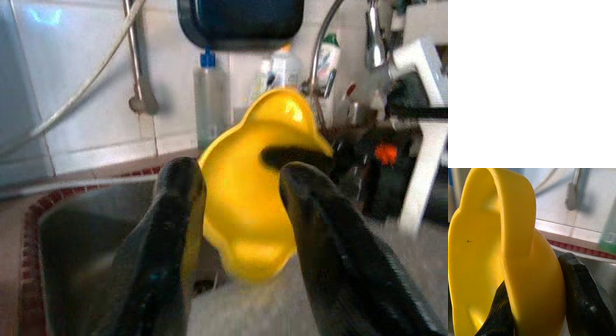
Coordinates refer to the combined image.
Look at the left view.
**Question:** Quick check: how far is pixel 337,92 from pixel 308,79? Use inches.
**Answer:** 3.8 in

**Question:** Quick check: how far is pixel 47,52 from pixel 59,57? Use inches.
**Answer:** 0.7 in

**Question:** Quick check: how far is pixel 74,136 from pixel 175,125? Use inches.
**Answer:** 7.7 in

**Question:** Estimate how far from the lens pixel 74,136 is. Use inches.
**Answer:** 19.2 in

**Question:** Tell me if pixel 47,52 is nearer to the camera than 8 in. (Y/N)
**Answer:** N

